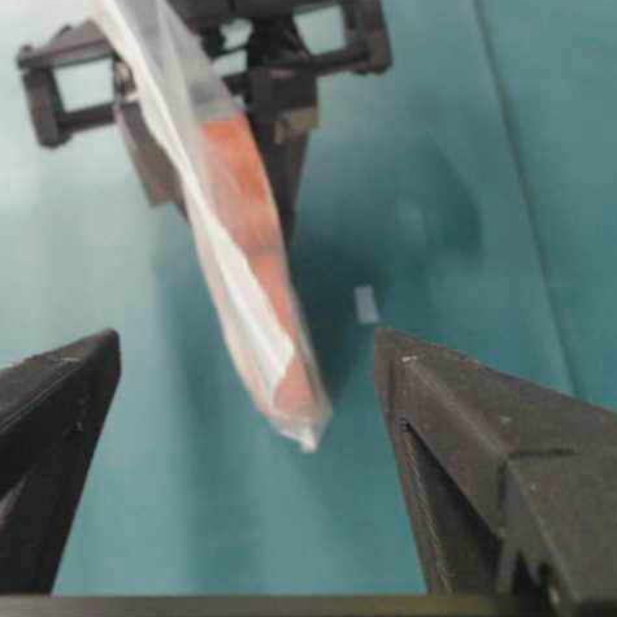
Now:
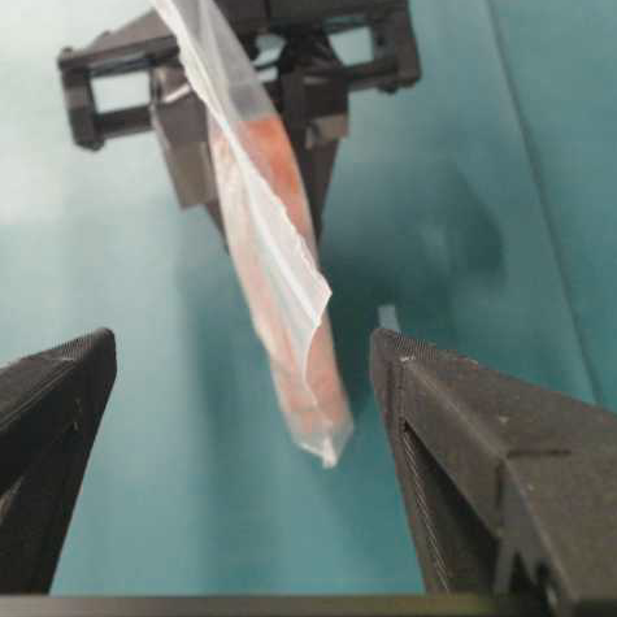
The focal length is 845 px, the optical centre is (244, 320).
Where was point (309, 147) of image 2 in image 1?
[279, 141]
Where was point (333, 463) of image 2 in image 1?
[312, 448]
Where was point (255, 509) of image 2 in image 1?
[238, 497]
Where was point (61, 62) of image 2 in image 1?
[20, 62]
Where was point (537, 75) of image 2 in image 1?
[516, 42]
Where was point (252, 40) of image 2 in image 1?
[216, 30]
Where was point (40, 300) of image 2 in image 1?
[19, 290]
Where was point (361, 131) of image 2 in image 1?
[338, 106]
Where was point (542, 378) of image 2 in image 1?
[519, 360]
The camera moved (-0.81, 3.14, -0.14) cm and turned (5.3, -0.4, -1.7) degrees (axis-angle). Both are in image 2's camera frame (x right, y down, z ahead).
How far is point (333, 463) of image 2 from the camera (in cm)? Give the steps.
Match in image 1: (312, 448)
Lens distortion: small
Corrected for the turn = (312, 448) rotated by (-5.3, 0.4, 1.7) degrees = (314, 532)
Shift in y = 532 - 463 = 69 px
Pixels from centre = 532 - 320 = 212 px
Depth = (focal length × move down - pixels from centre × move ahead) / shift = (845 × 3.14 - 212 × (-0.14)) / 69 = (2653.3 - (-29.68)) / 69 = 2682.98 / 69 = 38.9 cm
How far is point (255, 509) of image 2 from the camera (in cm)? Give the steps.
Match in image 1: (238, 497)
Lens distortion: small
Corrected for the turn = (238, 497) rotated by (-5.3, 0.4, 1.7) degrees = (237, 580)
Shift in y = 580 - 509 = 71 px
Pixels from centre = 580 - 320 = 260 px
Depth = (focal length × move down - pixels from centre × move ahead) / shift = (845 × 3.14 - 260 × (-0.14)) / 71 = (2653.3 - (-36.4)) / 71 = 2689.7 / 71 = 37.9 cm
